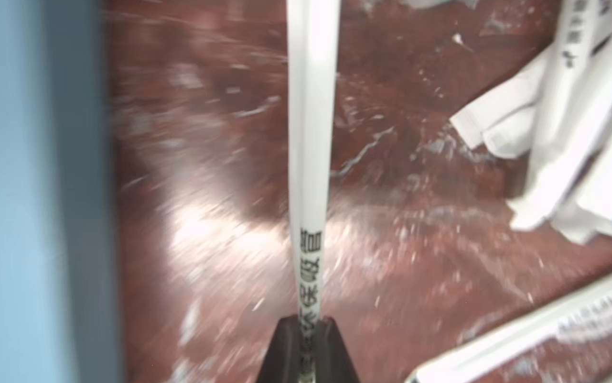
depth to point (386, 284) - 0.15 m.
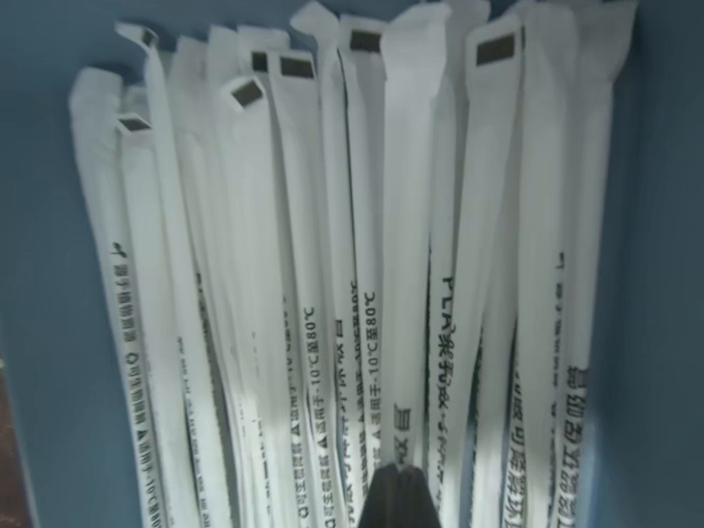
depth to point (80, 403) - 0.14 m.
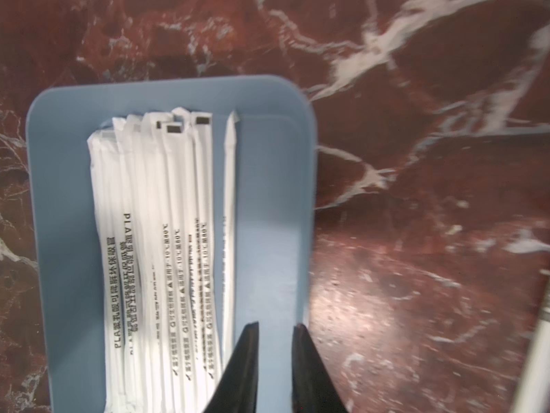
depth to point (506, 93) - 0.13 m.
